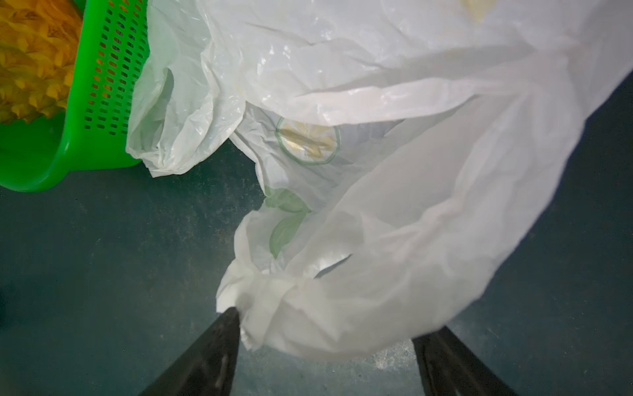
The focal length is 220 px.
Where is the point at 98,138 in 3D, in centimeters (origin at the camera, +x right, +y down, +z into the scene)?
(-21.9, -5.0, 21.6)

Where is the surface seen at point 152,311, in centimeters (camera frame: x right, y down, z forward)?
(-21.9, 14.1, 28.4)

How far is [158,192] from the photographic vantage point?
29.1 centimetres

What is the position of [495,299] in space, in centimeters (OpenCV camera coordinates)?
(15.3, 8.7, 19.7)

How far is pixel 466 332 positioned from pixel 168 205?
0.354 meters

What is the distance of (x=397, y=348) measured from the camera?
212 millimetres

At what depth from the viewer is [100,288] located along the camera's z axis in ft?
1.016

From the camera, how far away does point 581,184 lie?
0.185m

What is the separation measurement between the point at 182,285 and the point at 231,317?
0.242m

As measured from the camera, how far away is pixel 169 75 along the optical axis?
22.5cm

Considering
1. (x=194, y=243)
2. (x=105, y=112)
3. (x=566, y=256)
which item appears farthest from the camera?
(x=194, y=243)

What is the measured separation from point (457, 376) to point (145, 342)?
369 mm

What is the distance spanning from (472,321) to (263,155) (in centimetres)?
24.8

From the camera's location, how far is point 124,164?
0.855 ft

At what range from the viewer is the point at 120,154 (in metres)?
0.244

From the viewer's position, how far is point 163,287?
0.282 metres

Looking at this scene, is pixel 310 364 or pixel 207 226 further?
pixel 207 226

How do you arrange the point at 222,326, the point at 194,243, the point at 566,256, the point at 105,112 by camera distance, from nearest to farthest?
the point at 222,326
the point at 566,256
the point at 105,112
the point at 194,243

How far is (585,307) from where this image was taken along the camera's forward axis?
0.597ft

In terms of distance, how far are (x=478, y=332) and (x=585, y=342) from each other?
0.077 meters

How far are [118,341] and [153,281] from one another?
0.313ft
